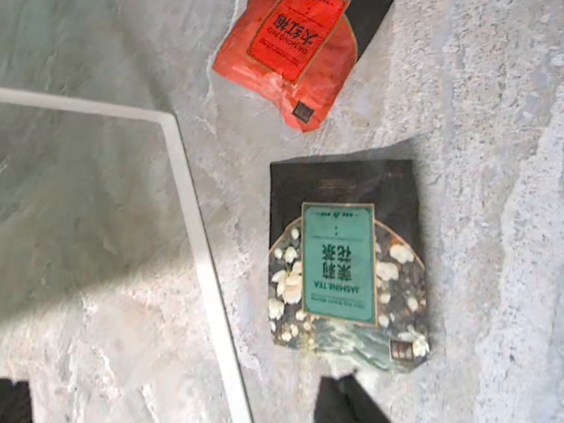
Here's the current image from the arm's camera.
[request] Is it more than 300mm from the camera to the spot at 476,351?
[reply] No
[request] What's the distance to the spot at 77,187 from the camera position?
[reply] The camera is 358mm from the spot at 77,187.
[request] Estimate the camera's range to the spot at 528,150.
[reply] Roughly 241mm from the viewpoint.
[request] Find the depth of the spot at 538,269.
[reply] Approximately 243mm.
[request] Is the separation between the spot at 448,299 and the camera under 600mm?
[reply] Yes
[request] how far the spot at 476,351 from the spot at 528,150
[reply] 80mm
